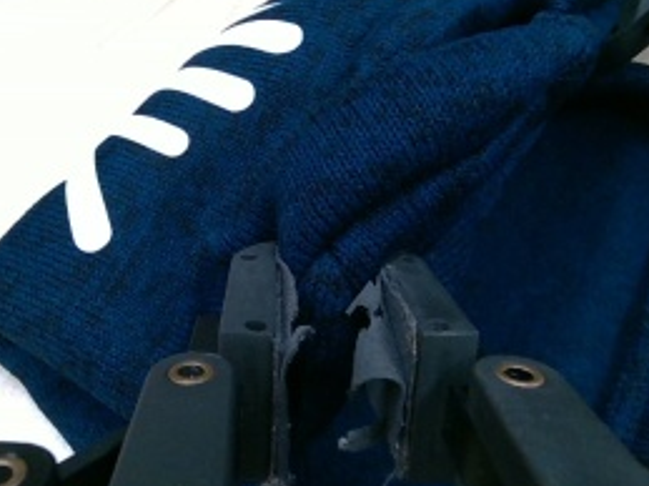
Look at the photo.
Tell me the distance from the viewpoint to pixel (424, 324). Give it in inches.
Approximately 3.2 in
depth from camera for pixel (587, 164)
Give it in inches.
Approximately 8.0 in
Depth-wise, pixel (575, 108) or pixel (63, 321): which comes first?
Pixel (63, 321)
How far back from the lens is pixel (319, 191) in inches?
Approximately 4.1 in
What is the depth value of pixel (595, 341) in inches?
Approximately 6.3 in
